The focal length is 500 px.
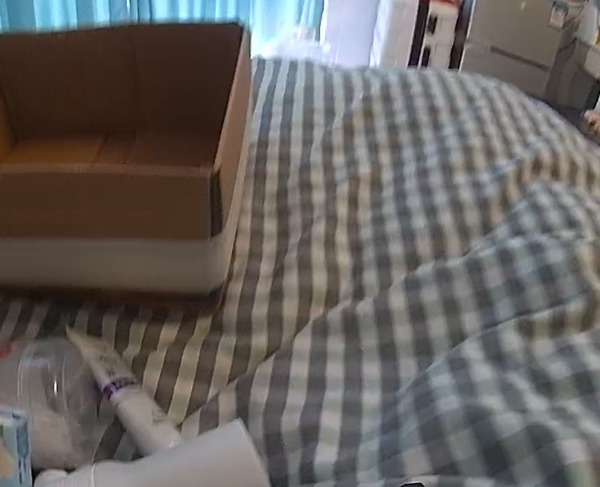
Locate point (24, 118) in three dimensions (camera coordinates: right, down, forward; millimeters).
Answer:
(-233, -122, 385)

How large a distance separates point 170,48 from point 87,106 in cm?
9.2

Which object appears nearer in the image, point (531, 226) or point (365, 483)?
point (365, 483)

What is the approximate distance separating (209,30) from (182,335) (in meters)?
0.223

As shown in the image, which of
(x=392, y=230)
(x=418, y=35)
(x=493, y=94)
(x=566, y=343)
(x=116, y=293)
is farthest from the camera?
(x=418, y=35)

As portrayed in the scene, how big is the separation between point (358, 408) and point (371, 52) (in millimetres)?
2181

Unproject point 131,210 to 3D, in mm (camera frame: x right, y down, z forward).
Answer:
(-79, -17, 229)

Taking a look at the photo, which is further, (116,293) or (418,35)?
(418,35)

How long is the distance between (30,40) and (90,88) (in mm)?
66

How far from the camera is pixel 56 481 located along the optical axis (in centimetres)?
16.4

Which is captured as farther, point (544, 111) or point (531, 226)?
point (544, 111)

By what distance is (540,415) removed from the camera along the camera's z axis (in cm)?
16.4

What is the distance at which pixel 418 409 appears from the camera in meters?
0.192

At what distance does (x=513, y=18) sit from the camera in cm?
170.0

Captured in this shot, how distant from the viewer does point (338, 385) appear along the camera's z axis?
0.239m

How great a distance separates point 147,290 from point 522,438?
0.211 m

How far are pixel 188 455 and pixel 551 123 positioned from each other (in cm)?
40.4

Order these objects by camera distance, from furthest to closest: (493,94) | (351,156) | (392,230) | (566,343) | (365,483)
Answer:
(493,94) → (351,156) → (392,230) → (566,343) → (365,483)

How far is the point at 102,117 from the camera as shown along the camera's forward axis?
39.4 cm

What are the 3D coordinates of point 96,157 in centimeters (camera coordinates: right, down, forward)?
(-16.2, -7.5, 38.3)

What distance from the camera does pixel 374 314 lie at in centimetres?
27.1

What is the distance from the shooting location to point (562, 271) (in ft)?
0.772

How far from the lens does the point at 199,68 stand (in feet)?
1.201
